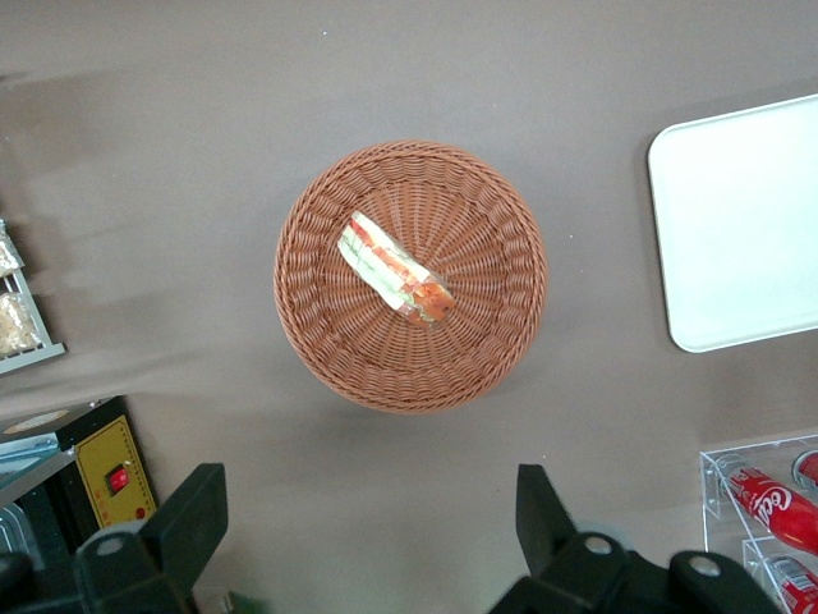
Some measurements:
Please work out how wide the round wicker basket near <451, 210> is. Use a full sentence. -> The real-world width of the round wicker basket near <451, 210> is close to 29.0 cm.
